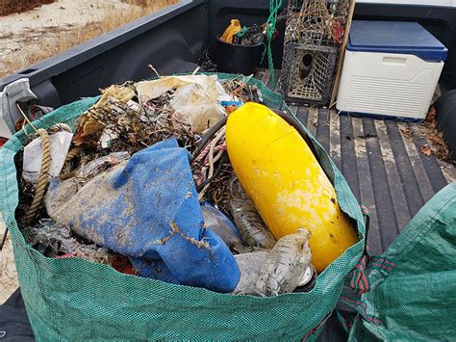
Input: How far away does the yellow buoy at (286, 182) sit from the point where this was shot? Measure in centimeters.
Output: 106 centimeters
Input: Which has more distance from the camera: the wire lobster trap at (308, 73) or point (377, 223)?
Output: the wire lobster trap at (308, 73)
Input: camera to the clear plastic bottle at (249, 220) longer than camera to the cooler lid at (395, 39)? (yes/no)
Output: no
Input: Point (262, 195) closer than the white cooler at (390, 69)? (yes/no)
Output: yes
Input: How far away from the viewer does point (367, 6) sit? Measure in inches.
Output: 81 inches
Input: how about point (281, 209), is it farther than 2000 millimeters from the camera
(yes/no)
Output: no
